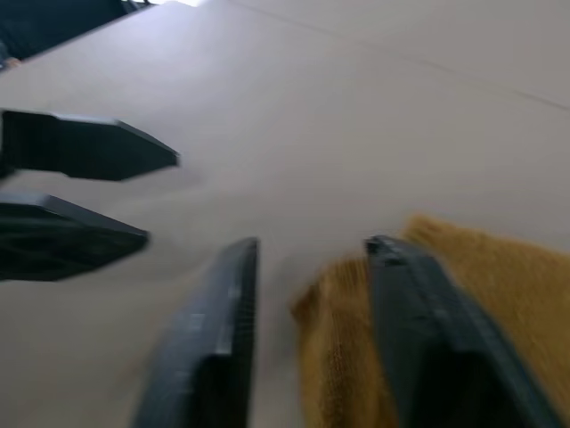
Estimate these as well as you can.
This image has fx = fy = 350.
From the look of it, the mustard sock @ (500, 286) is 10.8 cm from the camera.
The spot at (28, 142) and the mustard sock @ (500, 286) sit about 18.8 cm from each other.
Measured from the camera, the spot at (183, 51) is 33.4 cm away.
The distance separating the spot at (29, 203) and the spot at (89, 160) is roughly 6.5 cm.
The camera is separated from the spot at (69, 175) by 15.9 cm.
Relative to the camera, the spot at (28, 142) sits at a depth of 14.9 cm.
Between the spot at (29, 203) and the spot at (89, 160), the lens is nearest to the spot at (29, 203).
